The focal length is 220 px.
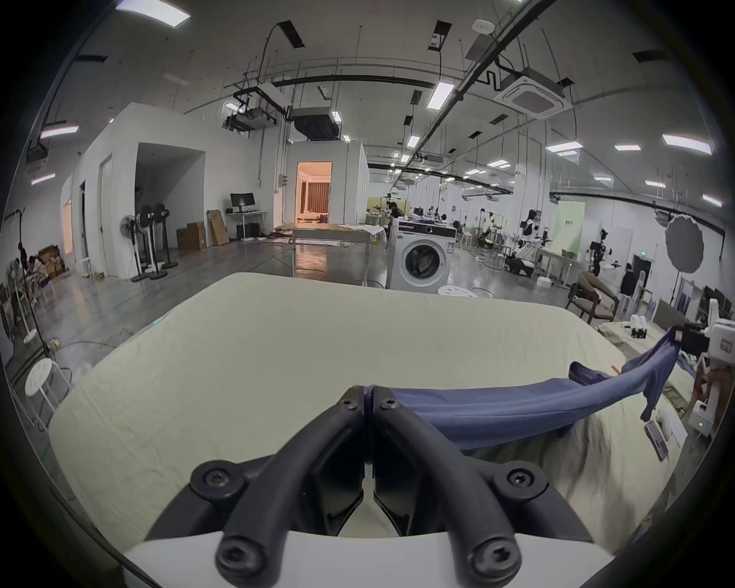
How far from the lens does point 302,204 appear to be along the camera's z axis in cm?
668.0

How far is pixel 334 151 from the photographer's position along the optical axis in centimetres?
577.9

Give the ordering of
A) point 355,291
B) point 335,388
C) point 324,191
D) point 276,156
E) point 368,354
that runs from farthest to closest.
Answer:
point 324,191, point 276,156, point 355,291, point 368,354, point 335,388

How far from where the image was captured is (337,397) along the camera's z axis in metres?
0.411

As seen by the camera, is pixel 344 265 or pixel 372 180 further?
pixel 372 180

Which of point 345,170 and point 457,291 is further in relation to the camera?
point 345,170

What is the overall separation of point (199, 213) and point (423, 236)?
5.103 metres

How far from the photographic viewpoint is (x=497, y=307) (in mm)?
916

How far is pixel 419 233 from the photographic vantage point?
196.9 centimetres

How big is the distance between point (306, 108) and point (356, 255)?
4166 mm

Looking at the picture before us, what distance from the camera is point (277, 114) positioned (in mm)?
4549

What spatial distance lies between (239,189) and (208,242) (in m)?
1.867

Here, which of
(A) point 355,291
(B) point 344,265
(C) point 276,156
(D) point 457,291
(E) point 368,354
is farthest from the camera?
(C) point 276,156

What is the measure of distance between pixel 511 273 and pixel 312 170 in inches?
258.85

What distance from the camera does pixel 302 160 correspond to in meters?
5.828

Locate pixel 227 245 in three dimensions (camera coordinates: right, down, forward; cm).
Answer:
(-344.4, -119.7, 450.8)

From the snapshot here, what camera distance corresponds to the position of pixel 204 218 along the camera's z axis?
13.033ft

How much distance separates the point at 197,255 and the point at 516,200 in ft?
29.670

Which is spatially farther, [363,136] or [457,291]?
[363,136]

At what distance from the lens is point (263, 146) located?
5.015 m

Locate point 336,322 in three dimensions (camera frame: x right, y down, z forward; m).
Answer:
(-0.101, 0.089, 0.692)

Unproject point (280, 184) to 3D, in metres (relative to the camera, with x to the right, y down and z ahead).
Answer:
(-2.720, -3.410, 5.838)

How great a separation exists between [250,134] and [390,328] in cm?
736.0
